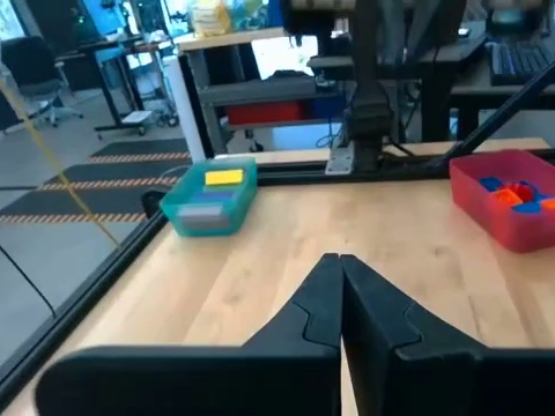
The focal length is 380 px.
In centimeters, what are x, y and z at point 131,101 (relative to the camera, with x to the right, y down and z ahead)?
(-179.1, -131.7, 475.5)

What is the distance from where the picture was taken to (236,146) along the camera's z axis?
3056mm

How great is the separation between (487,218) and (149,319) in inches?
18.79

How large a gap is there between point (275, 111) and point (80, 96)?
4476 mm

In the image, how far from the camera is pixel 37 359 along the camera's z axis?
17.83 inches

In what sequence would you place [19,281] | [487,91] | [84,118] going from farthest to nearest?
[84,118] → [19,281] → [487,91]

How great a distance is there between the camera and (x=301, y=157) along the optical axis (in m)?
0.86

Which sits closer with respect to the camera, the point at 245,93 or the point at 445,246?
the point at 445,246

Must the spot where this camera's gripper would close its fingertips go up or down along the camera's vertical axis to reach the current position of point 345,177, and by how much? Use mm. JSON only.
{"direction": "up", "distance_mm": 80}

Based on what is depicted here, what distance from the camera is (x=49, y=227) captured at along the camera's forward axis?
2732 millimetres

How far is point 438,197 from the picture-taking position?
624mm

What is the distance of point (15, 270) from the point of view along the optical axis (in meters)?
2.30

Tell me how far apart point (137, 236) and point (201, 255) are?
0.13 m

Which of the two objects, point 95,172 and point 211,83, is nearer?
point 211,83

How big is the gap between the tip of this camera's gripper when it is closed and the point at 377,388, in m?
0.04

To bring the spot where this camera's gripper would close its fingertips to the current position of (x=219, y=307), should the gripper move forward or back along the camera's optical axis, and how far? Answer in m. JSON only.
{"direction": "forward", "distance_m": 0.378}

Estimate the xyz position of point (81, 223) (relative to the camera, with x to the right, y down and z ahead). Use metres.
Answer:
(-1.359, 0.110, 2.702)

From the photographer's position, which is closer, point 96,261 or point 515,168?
point 515,168

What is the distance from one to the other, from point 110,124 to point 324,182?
15.322ft

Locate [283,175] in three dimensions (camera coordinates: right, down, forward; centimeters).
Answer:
(1.4, -6.7, 76.9)

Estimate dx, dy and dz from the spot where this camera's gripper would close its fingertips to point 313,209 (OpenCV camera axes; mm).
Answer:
(47, -17, 549)

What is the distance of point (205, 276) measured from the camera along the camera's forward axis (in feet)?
1.80

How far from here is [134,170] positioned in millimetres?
3452

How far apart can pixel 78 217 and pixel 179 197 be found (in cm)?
245.9

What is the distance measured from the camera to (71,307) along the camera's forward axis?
20.19 inches

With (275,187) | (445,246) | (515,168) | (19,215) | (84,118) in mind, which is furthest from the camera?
(84,118)

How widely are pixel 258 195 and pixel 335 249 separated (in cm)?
24.3
